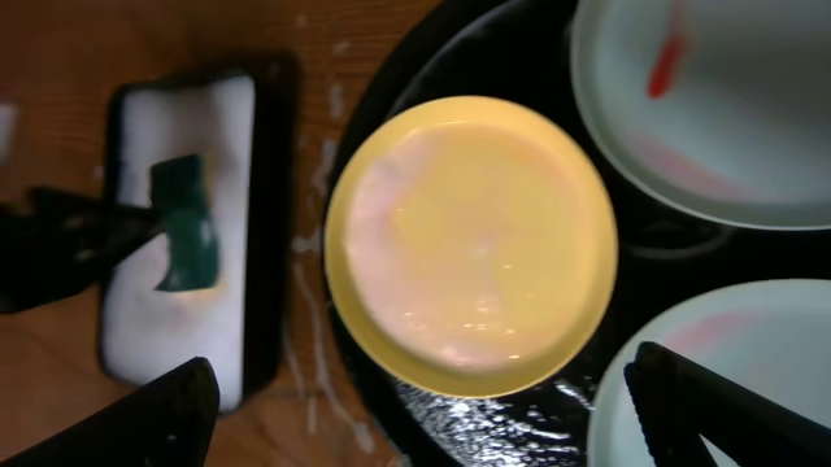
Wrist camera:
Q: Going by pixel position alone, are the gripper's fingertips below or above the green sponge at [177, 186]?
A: In the camera image, the gripper's fingertips are below the green sponge at [177, 186].
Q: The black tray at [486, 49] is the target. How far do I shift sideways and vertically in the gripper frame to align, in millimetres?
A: Go 46 millimetres to the right and 66 millimetres up.
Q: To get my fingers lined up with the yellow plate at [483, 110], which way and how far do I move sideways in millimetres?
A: My estimate is 42 millimetres to the right.
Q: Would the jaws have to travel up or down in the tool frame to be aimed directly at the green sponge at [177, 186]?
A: It's down.
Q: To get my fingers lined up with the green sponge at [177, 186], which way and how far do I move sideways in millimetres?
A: My estimate is 199 millimetres to the left.
